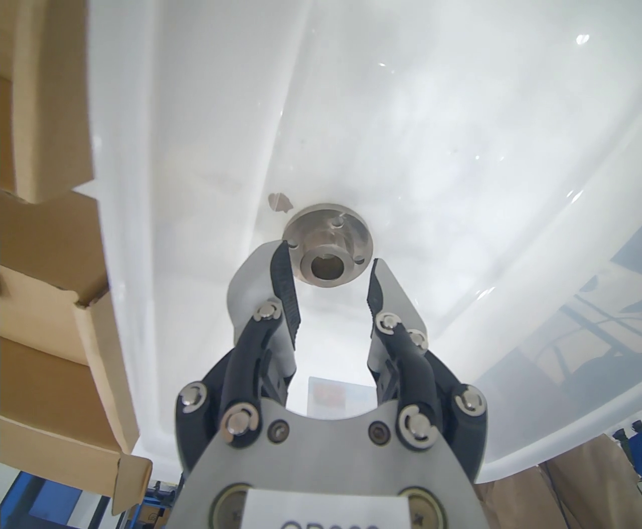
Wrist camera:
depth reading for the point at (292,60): 9.7 cm.
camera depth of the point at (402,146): 11.7 cm.
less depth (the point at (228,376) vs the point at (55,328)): The point at (228,376).
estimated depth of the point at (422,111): 10.8 cm.
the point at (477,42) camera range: 9.2 cm.
